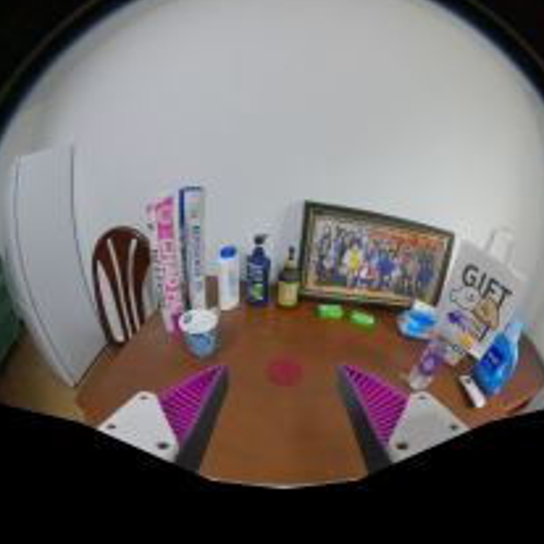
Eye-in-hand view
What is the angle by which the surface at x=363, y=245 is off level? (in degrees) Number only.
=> 78
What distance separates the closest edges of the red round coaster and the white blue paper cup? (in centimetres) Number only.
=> 13
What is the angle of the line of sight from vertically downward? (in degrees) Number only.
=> 64
